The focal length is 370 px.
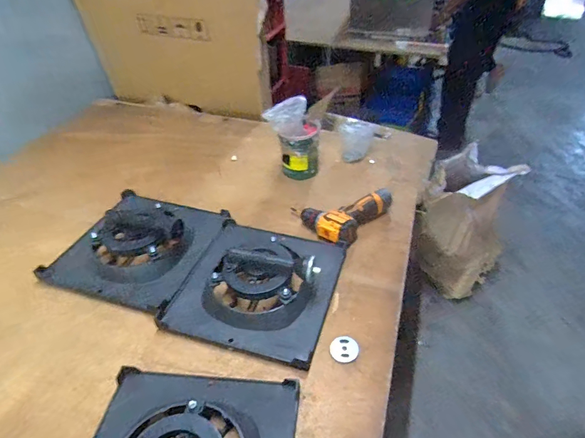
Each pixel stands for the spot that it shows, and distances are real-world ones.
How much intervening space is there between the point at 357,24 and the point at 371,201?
1558 mm

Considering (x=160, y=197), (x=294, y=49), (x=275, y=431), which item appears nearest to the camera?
(x=275, y=431)

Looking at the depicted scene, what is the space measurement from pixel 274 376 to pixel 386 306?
0.255 metres

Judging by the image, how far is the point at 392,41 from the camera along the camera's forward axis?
198.1cm

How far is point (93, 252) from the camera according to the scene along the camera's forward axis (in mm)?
796

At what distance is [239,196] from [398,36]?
1.522 m

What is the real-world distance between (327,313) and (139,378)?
13.18 inches

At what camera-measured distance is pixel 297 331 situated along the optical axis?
2.156 ft

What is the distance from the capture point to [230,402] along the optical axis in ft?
1.817

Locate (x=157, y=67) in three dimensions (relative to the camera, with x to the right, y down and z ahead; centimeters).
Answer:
(-47.9, -54.0, 140.3)

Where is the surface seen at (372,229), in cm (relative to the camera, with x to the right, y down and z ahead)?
(19.2, 2.5, 85.7)

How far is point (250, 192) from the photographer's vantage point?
3.154 ft

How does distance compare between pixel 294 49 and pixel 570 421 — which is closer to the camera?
pixel 570 421

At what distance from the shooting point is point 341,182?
101.3 centimetres

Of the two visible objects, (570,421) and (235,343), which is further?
(570,421)

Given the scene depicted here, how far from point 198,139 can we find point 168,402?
0.836m

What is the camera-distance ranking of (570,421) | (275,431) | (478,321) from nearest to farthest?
(275,431) → (570,421) → (478,321)

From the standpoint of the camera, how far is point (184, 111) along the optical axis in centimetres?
136.3

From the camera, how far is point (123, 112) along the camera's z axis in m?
1.360

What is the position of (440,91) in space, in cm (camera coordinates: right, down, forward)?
(99.9, -85.3, 245.3)

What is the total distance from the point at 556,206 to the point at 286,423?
249.1 cm

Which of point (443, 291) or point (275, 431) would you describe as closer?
point (275, 431)

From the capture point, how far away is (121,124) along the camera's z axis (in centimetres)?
131.2
